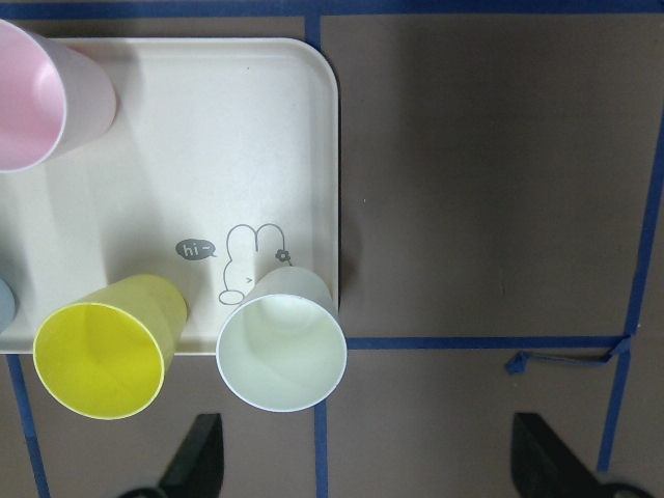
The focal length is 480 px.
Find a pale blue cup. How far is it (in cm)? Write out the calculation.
Location: (7, 305)
Endpoints: (7, 284), (7, 326)
Size in the image = 326 - 284 = 42 px
Physical size ≈ 3.0 cm
Depth = focal length * physical size / size in the image = 480 * 3.0 / 42 = 34.3 cm
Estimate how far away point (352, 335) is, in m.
0.37
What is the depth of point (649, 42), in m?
0.31
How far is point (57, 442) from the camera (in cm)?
39.9
